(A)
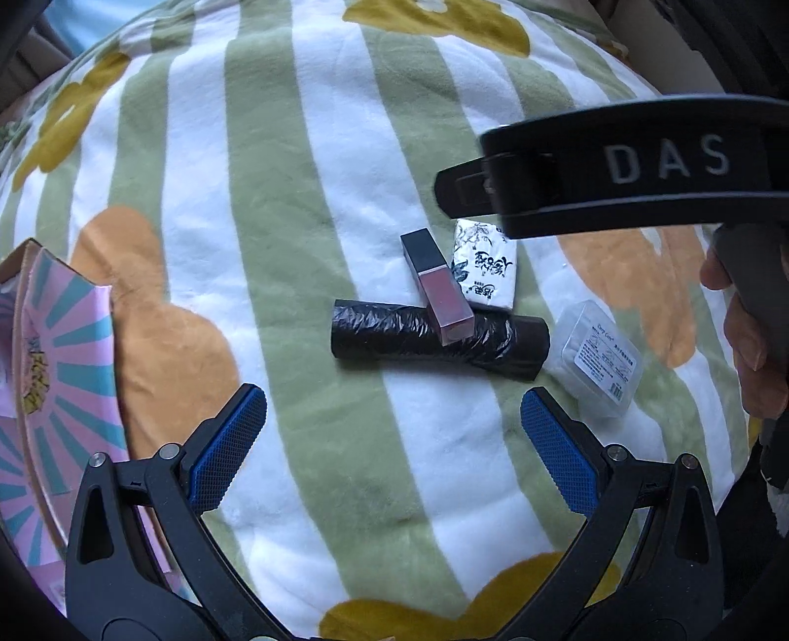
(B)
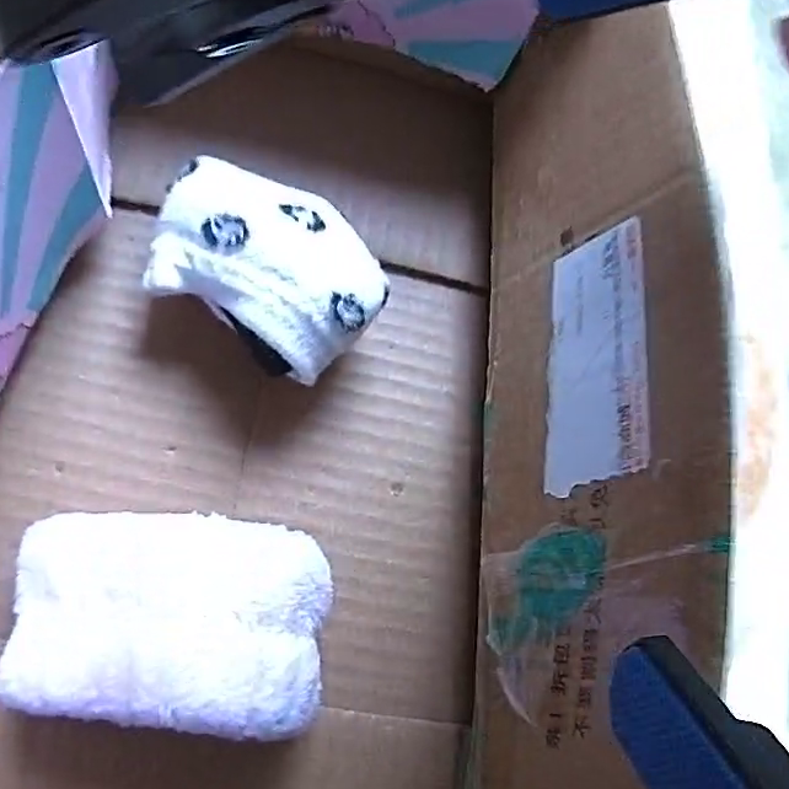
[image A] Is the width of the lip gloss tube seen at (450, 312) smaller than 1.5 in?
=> Yep
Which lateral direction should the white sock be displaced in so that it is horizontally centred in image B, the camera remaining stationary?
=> right
